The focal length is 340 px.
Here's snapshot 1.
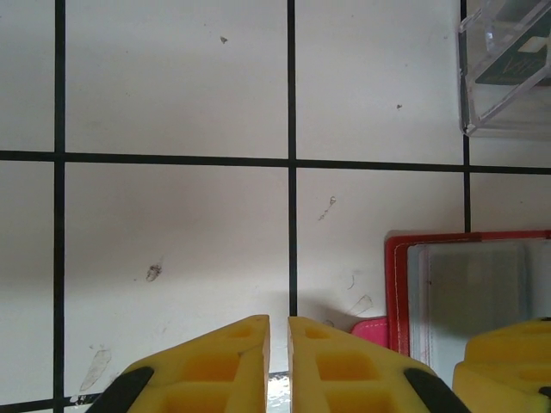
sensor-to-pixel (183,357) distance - 68 mm
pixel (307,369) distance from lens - 63 mm
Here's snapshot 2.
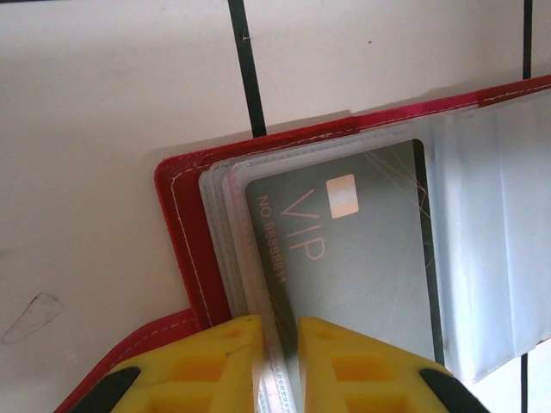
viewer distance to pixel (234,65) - 86 mm
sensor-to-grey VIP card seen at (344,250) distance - 97 mm
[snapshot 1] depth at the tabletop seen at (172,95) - 150 mm
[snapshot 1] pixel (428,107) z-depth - 180 mm
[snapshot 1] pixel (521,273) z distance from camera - 184 mm
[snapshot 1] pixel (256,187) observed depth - 158 mm
